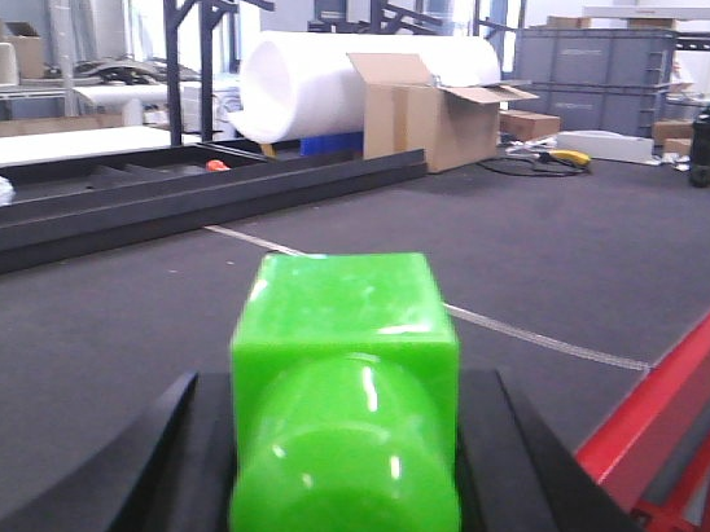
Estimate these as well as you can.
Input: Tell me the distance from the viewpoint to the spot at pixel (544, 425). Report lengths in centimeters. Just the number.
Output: 9.2
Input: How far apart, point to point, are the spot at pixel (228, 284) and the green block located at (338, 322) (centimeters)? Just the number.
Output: 91.2
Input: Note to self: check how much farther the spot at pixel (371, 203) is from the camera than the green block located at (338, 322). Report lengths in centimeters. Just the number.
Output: 130.8
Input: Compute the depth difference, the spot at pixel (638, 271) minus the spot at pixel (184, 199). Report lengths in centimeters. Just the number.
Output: -29.1
